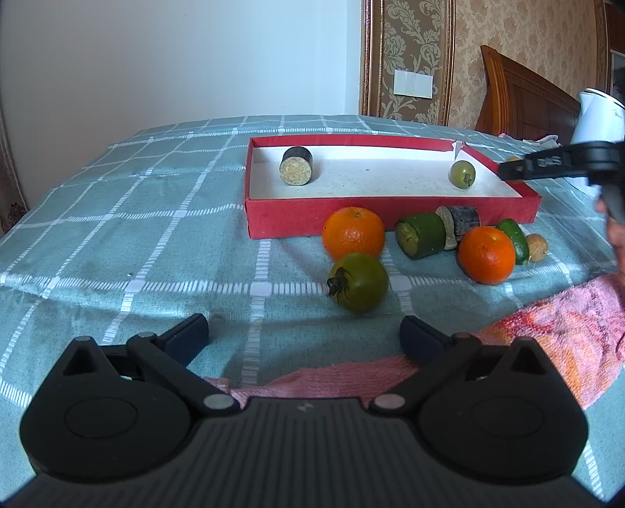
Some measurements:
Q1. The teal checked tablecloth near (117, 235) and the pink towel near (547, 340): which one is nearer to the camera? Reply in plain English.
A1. Between the teal checked tablecloth near (117, 235) and the pink towel near (547, 340), the one closer to the camera is the pink towel.

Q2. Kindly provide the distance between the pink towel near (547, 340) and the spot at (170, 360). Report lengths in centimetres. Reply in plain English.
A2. The pink towel near (547, 340) and the spot at (170, 360) are 18.7 centimetres apart.

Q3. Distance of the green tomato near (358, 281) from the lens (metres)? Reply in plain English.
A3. The distance between the lens and the green tomato near (358, 281) is 0.153 metres.

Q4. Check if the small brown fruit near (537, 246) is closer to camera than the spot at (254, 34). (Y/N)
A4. Y

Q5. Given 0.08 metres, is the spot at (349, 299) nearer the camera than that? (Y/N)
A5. N

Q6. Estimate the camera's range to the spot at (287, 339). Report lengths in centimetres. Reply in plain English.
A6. The spot at (287, 339) sits 14.8 centimetres from the camera.

